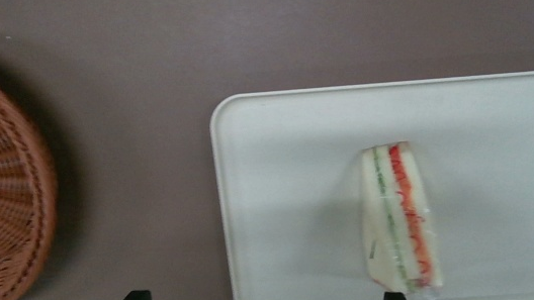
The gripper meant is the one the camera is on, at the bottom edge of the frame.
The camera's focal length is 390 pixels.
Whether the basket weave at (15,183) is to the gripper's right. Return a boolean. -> false
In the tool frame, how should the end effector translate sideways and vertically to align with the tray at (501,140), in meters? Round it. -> right 0.22m; up 0.04m
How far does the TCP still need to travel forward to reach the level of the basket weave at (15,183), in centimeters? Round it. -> ~24cm
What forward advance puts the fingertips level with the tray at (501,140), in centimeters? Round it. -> ~25cm
